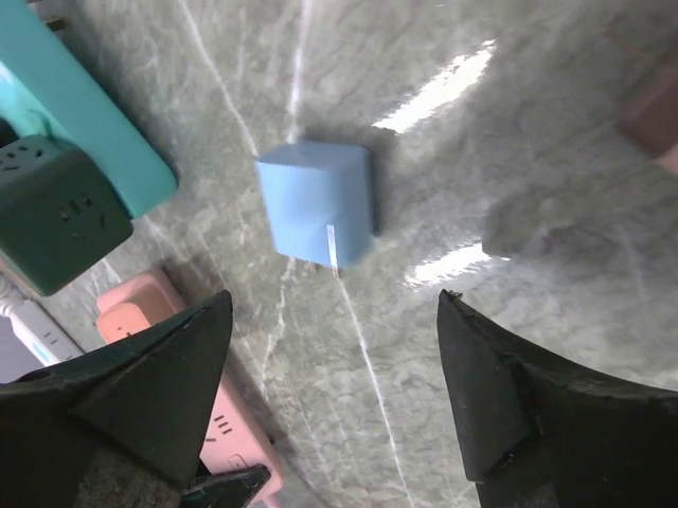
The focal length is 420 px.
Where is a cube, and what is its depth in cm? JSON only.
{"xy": [316, 202], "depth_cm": 15.3}
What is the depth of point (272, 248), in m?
0.226
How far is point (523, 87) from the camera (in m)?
0.124
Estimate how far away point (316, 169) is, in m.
0.147
